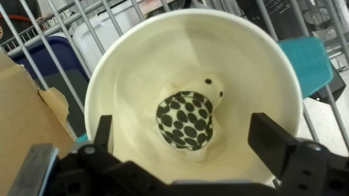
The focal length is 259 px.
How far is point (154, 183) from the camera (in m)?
0.087
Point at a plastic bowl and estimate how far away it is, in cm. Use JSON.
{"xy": [139, 58], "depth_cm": 18.1}
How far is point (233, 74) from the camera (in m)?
0.179
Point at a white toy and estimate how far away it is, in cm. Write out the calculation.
Location: (186, 121)
Edge pixels: (172, 146), (212, 77)
Apparent size = √((212 − 172)² + (146 − 77)²) = 80 px
Actual size ≈ 6.4 cm
Depth = focal length × actual size ÷ apparent size = 259 × 6.4 ÷ 80 = 20.7 cm
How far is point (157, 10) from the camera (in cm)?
58.1
